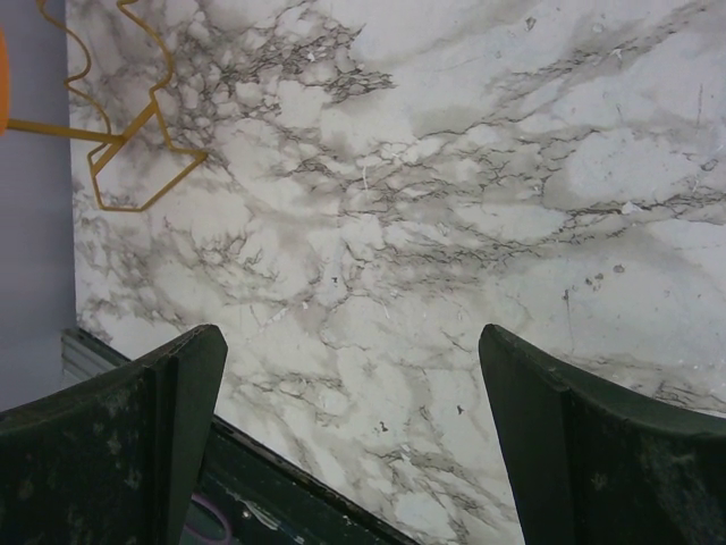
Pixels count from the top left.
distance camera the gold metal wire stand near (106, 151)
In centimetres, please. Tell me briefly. The depth of the gold metal wire stand near (106, 151) is 50.5 centimeters.
